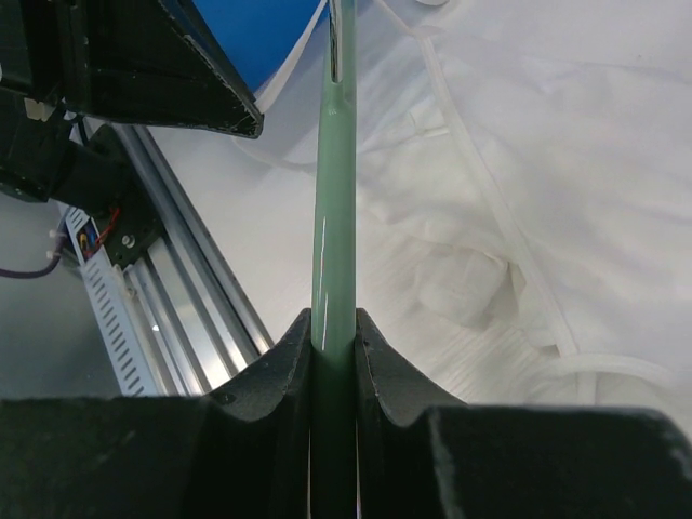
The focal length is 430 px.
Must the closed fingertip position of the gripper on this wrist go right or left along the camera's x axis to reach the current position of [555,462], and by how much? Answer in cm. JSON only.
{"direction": "right", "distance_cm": 1.9}

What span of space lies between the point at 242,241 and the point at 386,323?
0.513ft

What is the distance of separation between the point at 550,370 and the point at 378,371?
18.6cm

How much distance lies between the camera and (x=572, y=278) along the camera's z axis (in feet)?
0.72

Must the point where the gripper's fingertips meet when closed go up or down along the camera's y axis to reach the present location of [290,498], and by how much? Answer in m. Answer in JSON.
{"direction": "down", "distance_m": 0.017}

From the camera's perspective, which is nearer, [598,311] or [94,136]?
[598,311]

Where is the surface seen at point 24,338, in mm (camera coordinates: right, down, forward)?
(-376, 89, 489)

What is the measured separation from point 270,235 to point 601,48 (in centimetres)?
27.2

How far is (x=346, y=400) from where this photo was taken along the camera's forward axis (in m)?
0.10

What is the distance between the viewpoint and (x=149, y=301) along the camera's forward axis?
1.330ft

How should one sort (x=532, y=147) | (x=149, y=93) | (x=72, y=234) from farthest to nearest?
(x=72, y=234), (x=532, y=147), (x=149, y=93)

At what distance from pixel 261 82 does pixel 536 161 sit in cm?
27.4

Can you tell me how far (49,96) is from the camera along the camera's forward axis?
6.72 inches

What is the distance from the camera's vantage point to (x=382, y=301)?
0.977ft

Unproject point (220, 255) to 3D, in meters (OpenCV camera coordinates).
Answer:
(-0.113, -0.007, 0.382)

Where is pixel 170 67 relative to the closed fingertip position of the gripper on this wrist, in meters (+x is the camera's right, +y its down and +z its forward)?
(-0.075, -0.108, 0.040)

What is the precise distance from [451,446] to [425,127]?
304 mm

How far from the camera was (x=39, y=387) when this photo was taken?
1.484ft

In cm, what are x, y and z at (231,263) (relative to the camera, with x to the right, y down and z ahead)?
(-10.0, 0.0, 37.3)

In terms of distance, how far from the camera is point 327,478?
9.8cm

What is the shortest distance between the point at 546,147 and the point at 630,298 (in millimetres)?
102

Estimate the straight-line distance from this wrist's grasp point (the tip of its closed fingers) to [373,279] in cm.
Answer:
15.8

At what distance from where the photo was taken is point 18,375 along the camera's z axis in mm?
475

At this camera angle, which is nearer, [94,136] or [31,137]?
[31,137]

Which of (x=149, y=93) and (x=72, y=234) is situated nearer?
(x=149, y=93)

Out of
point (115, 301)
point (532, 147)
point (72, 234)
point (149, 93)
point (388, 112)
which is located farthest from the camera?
point (72, 234)

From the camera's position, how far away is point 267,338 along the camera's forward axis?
0.34m
